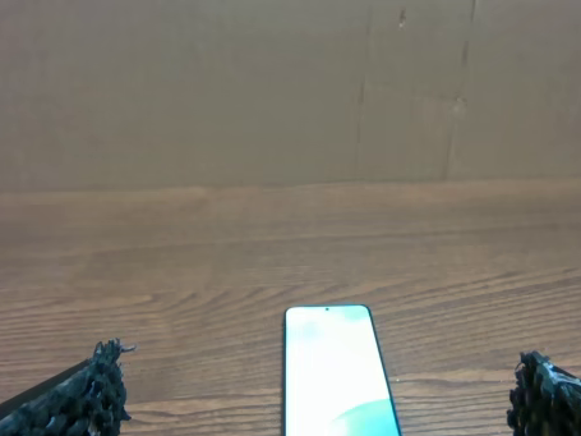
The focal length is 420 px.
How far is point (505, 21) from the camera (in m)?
0.566
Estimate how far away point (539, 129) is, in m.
0.651
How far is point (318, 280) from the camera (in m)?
0.415
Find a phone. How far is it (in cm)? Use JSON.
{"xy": [342, 427], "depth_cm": 26.4}
